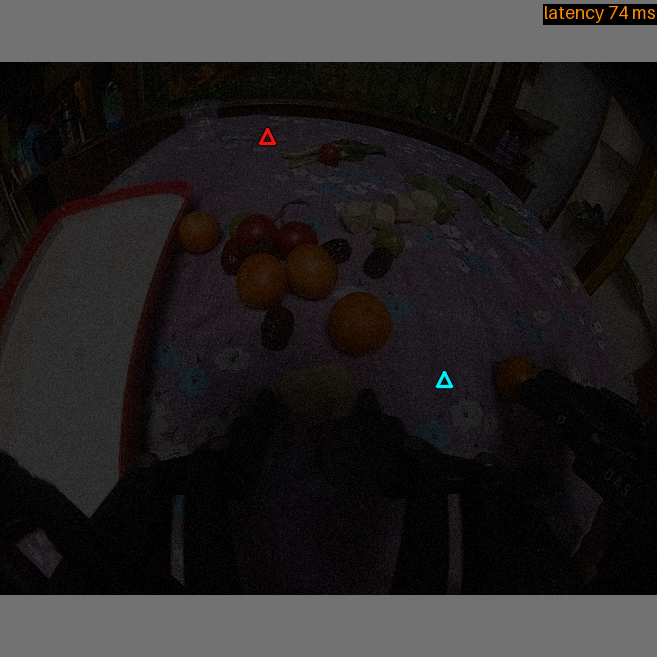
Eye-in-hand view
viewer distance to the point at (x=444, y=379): 150 mm
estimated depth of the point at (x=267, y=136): 368 mm
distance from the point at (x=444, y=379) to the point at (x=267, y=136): 489 mm
